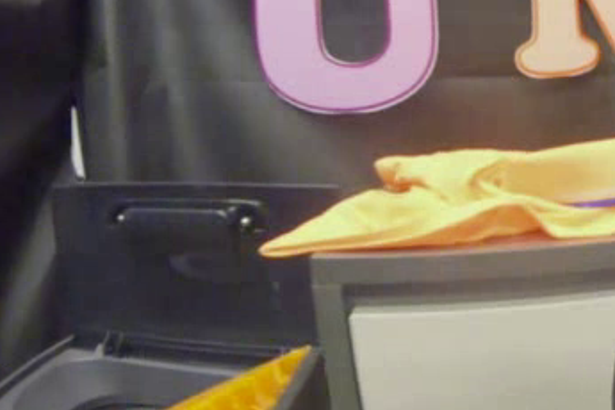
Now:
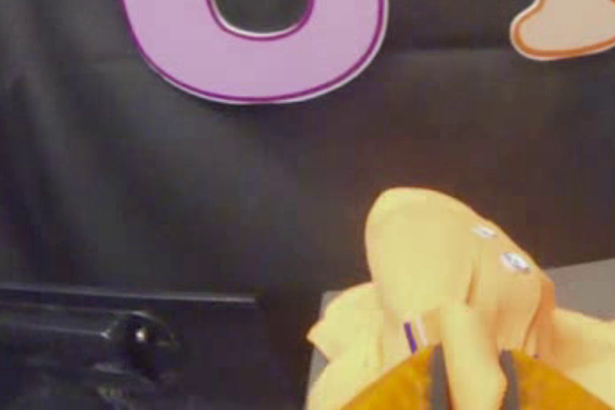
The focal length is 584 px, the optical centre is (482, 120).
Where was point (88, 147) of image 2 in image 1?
[207, 140]
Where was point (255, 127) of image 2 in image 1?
[341, 131]
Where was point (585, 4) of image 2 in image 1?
[565, 42]
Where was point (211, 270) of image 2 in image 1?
hidden
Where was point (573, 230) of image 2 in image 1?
hidden
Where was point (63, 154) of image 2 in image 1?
[185, 144]
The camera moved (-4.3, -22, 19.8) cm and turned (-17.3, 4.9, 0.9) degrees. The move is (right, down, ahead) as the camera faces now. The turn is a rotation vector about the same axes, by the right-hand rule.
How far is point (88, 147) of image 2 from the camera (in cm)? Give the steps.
Match in image 1: (207, 140)
Lens distortion: too large to triangulate
Depth ≈ 52.3 cm
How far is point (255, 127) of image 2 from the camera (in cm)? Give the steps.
Match in image 1: (341, 131)
Lens distortion: too large to triangulate
Depth ≈ 53.9 cm
